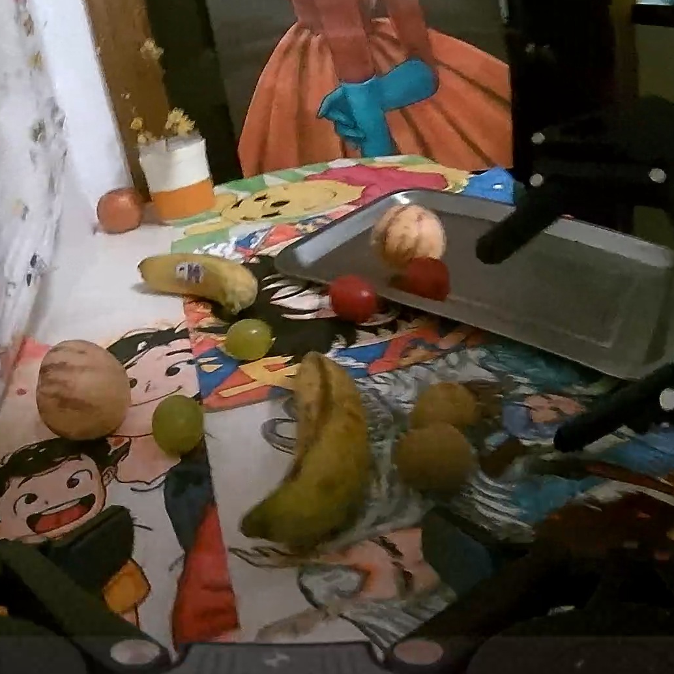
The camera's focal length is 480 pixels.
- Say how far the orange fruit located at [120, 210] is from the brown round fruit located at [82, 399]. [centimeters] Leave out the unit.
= 42.6
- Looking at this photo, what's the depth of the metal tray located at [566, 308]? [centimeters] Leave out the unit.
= 26.7
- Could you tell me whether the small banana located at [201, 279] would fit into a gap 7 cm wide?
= Yes.
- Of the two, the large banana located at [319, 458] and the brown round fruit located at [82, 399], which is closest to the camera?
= large banana
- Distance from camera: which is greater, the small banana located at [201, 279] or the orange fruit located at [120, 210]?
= orange fruit
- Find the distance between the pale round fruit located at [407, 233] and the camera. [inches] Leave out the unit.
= 11.6
